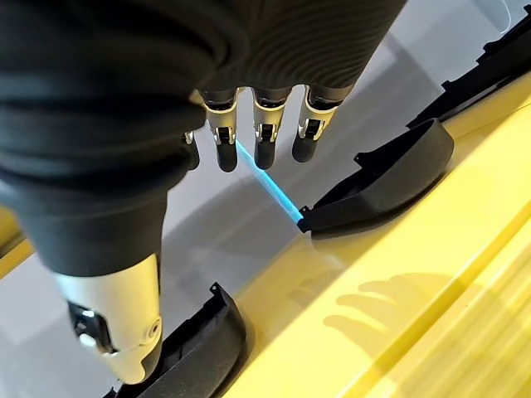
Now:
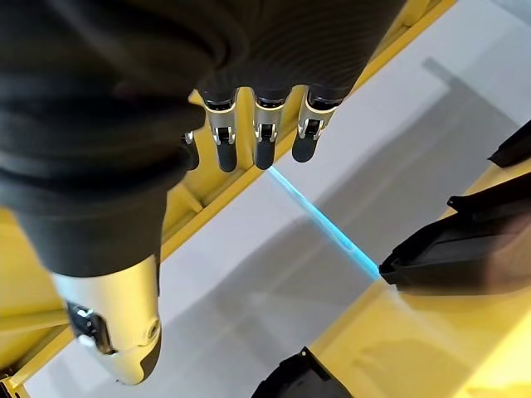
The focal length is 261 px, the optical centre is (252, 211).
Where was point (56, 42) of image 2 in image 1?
on the gripper
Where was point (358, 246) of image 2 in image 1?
[298, 207]
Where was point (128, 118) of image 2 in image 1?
on the gripper
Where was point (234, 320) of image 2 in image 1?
[177, 274]
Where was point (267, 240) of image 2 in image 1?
[213, 199]
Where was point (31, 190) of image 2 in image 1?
on the gripper
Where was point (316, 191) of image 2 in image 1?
hidden
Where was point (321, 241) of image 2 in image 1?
[265, 202]
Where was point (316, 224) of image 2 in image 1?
[261, 185]
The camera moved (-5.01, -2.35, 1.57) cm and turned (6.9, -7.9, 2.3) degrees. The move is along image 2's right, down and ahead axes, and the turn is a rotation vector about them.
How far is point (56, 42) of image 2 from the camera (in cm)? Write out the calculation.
In image 1: it moves with the camera, so can't triangulate
Estimated depth ≈ 3.9 cm
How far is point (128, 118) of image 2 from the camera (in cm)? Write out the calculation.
In image 1: it moves with the camera, so can't triangulate
Estimated depth ≈ 4.9 cm
